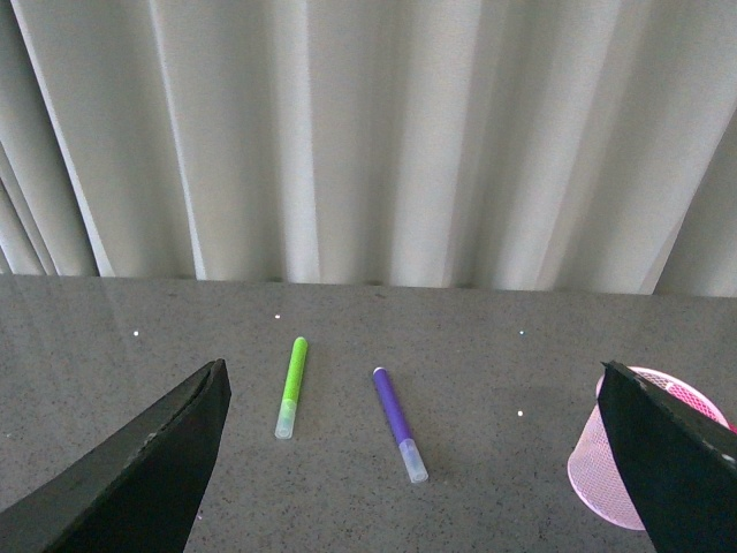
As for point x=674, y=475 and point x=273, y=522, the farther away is point x=273, y=522.
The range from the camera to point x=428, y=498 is 38 centimetres.
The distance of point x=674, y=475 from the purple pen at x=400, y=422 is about 37 centimetres.
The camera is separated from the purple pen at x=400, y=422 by 43 centimetres.
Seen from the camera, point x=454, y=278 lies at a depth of 67 centimetres.
